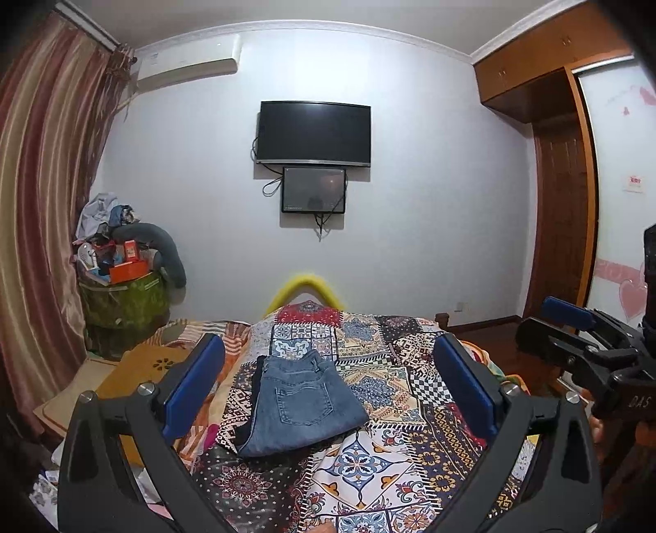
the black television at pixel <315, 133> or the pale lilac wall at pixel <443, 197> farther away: pale lilac wall
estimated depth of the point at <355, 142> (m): 1.5
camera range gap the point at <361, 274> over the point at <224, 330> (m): 0.7
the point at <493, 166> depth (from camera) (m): 1.7
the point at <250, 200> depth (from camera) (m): 1.5
